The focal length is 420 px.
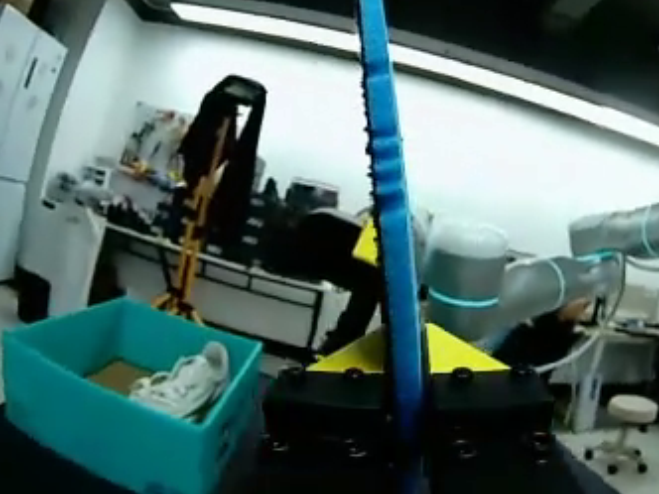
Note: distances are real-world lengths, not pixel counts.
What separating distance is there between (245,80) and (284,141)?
0.935 meters

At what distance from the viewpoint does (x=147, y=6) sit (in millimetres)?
3188

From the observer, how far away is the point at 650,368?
309.4cm

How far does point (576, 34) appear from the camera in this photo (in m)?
2.757

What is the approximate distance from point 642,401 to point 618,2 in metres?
2.918

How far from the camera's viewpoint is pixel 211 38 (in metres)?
3.274

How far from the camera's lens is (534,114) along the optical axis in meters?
3.158

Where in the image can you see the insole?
(388, 219)

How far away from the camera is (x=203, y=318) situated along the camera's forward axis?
130.61 inches

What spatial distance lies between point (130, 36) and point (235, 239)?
222.6 centimetres

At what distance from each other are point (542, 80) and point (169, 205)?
118.01 inches

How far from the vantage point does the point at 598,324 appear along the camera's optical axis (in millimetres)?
2861

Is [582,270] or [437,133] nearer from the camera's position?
[582,270]

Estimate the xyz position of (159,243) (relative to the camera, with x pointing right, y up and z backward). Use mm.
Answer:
(-1183, -14, -2763)

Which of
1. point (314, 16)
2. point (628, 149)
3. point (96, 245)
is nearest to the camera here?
point (96, 245)

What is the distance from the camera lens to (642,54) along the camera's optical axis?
2.719 metres

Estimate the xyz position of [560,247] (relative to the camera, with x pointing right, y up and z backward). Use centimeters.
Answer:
(191.5, -5.9, -314.8)

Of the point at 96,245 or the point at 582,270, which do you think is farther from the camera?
the point at 96,245
